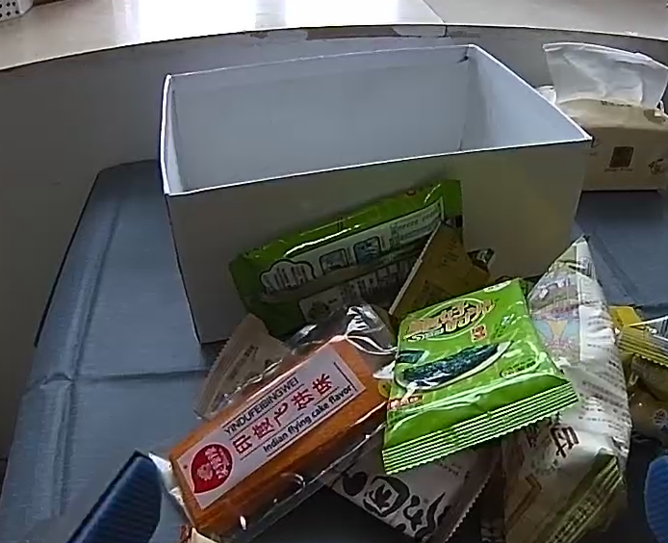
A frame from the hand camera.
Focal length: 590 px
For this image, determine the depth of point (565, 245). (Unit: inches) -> 17 in
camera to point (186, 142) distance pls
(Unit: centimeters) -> 52 cm
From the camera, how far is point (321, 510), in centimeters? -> 31 cm
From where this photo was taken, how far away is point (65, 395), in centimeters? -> 37 cm
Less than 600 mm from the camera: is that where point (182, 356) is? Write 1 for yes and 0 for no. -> 1
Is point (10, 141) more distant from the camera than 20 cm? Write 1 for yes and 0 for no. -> 1
